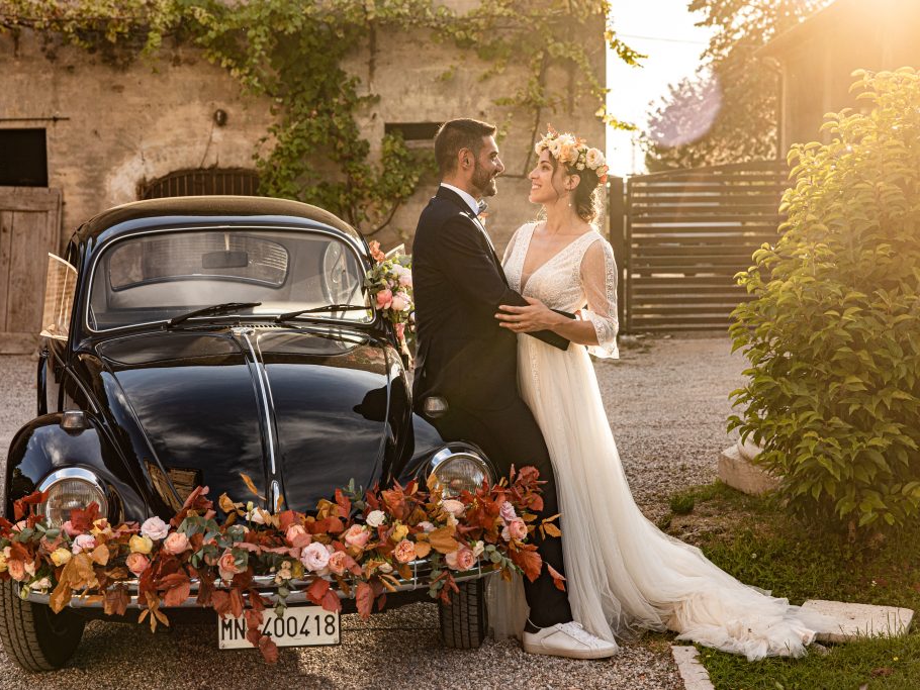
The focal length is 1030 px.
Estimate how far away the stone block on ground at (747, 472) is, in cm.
617.6
